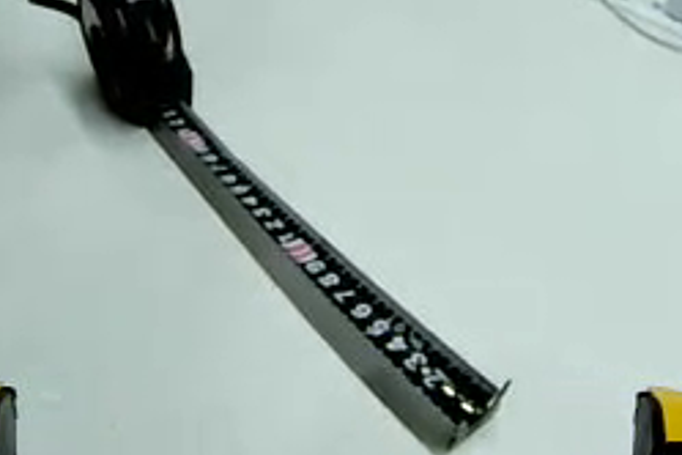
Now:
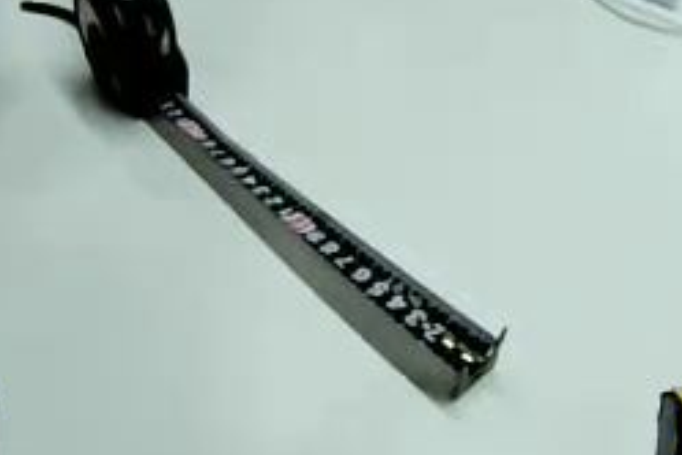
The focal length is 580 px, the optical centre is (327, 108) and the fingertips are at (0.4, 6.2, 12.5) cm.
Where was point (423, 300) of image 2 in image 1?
[424, 342]
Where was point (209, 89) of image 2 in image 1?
[212, 99]
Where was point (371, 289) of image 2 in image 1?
[370, 327]
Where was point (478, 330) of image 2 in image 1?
[480, 378]
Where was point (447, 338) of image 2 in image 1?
[447, 385]
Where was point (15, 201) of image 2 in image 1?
[13, 201]
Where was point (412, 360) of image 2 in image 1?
[409, 405]
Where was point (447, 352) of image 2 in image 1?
[446, 400]
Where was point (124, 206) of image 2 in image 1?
[121, 215]
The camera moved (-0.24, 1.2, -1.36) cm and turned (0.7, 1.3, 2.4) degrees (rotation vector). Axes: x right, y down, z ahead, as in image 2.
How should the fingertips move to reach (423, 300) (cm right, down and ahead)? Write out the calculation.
Same point in image 1: (424, 342)
Lens distortion: too large to triangulate
Depth by eye ≈ 21.0 cm
Right of the camera ≈ 3.7 cm
Down from the camera ≈ 7.3 cm
Offset = (right, down, depth) − fingertips = (3.7, 7.3, 21.0) − (0.4, 6.2, 12.5) = (3.3, 1.1, 8.5) cm
Between the fingers? no
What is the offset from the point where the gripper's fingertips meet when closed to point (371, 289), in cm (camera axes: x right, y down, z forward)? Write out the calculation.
Same point in image 1: (370, 327)
Lens distortion: too large to triangulate
Depth by eye ≈ 21.8 cm
Right of the camera ≈ 1.7 cm
Down from the camera ≈ 7.0 cm
Offset = (right, down, depth) − fingertips = (1.7, 7.0, 21.8) − (0.4, 6.2, 12.5) = (1.3, 0.8, 9.3) cm
Between the fingers? no
